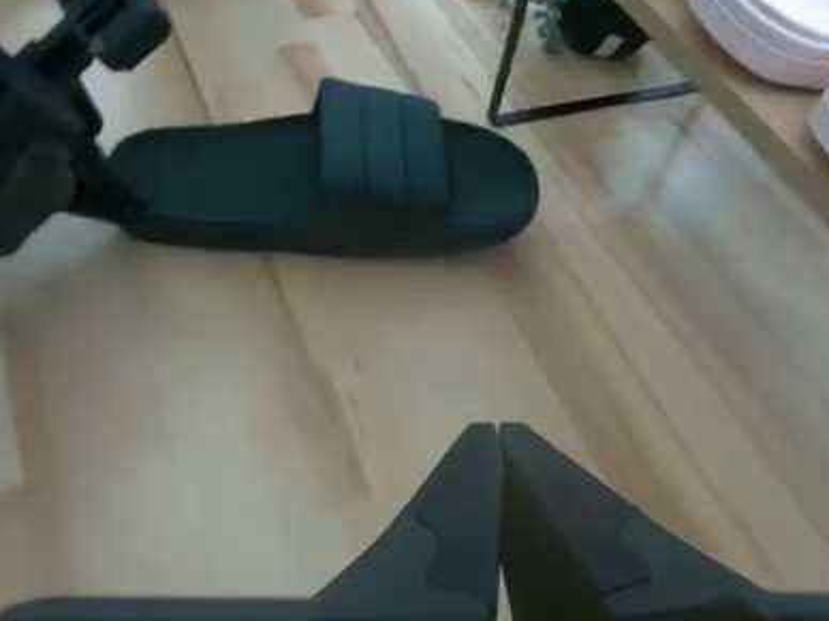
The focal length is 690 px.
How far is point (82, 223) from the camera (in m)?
0.392
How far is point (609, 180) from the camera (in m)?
0.471
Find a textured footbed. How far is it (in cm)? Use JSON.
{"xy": [223, 180], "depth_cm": 38.5}
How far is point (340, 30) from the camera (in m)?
0.531
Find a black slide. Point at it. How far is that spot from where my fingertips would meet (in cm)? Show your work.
Where the fingertips would meet: pixel (508, 440), depth ≈ 10.9 cm
Black slide: pixel (366, 176), depth ≈ 36.9 cm
Forward = object depth - fingertip depth = 36.9 - 10.9 = 26.0 cm
Right of the fingertips ≈ -5.1 cm
Down from the fingertips ≈ -9.7 cm
Straight-line distance = √(forward² + right² + down²) = √(26.0² + (-5.1)² + (-9.7)²) = 28.2 cm
